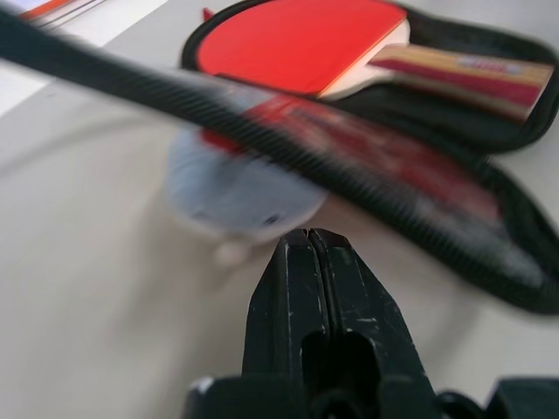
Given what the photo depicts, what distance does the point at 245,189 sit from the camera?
0.14 meters

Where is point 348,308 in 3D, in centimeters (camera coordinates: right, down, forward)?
(1.3, 1.8, 6.3)

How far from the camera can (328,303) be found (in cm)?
6.5

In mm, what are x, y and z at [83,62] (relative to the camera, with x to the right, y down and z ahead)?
(-50, -38, 87)

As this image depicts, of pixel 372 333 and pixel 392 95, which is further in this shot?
pixel 392 95

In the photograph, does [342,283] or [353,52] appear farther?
[353,52]

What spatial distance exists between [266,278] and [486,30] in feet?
0.87

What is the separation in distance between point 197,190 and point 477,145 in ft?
0.48

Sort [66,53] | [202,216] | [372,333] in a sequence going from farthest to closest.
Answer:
[202,216] > [66,53] > [372,333]

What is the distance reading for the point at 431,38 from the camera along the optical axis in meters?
0.25

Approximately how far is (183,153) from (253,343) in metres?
0.11

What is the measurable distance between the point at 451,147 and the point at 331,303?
13.5 cm

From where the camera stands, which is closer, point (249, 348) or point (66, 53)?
point (249, 348)

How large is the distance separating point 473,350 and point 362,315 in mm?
95

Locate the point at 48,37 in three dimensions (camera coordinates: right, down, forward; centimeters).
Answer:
(-5.8, -4.4, 8.6)

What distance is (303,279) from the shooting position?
0.07 metres

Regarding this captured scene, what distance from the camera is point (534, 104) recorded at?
17.8 cm

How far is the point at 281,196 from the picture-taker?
13.4 centimetres

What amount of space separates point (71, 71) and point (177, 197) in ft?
0.22

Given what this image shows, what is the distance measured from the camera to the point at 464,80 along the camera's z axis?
7.79 inches

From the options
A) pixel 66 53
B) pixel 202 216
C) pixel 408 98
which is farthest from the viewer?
pixel 408 98

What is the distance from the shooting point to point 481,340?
0.13 metres

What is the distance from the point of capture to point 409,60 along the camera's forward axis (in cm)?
21.9
